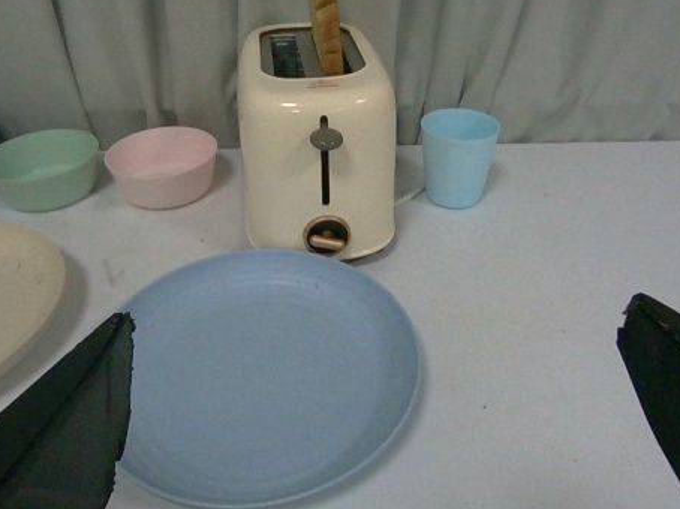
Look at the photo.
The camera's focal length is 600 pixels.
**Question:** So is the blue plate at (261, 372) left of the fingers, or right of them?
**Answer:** left

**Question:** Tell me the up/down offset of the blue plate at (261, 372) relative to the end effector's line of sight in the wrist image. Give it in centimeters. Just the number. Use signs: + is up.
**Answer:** -25.7

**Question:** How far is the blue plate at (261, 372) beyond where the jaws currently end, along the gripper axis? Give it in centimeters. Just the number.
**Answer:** 22.1

